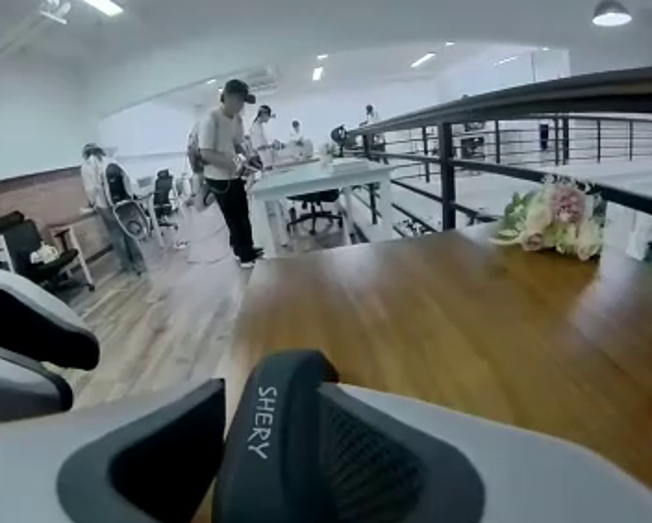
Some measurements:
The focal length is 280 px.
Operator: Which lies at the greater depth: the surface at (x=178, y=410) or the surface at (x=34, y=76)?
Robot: The surface at (x=34, y=76) sits farther back.
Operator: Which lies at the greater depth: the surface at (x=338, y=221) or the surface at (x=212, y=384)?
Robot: The surface at (x=338, y=221) sits farther back.
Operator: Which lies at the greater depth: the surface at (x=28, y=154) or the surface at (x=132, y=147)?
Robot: The surface at (x=132, y=147) sits farther back.
